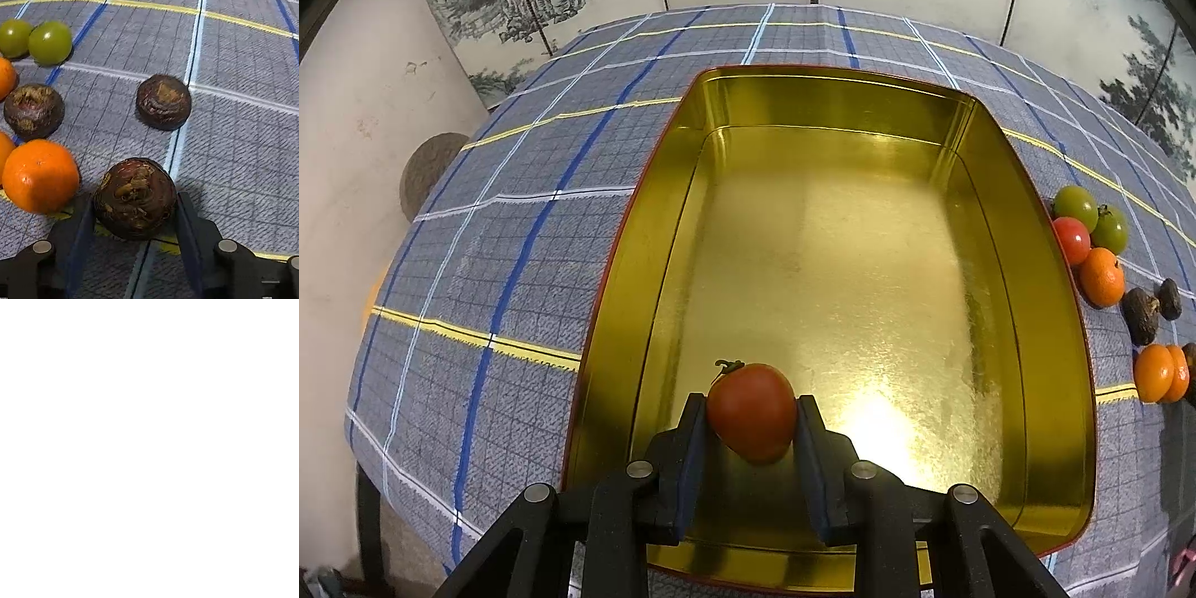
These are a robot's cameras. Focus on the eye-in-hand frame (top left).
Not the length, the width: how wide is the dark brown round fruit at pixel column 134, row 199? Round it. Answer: about 4 centimetres
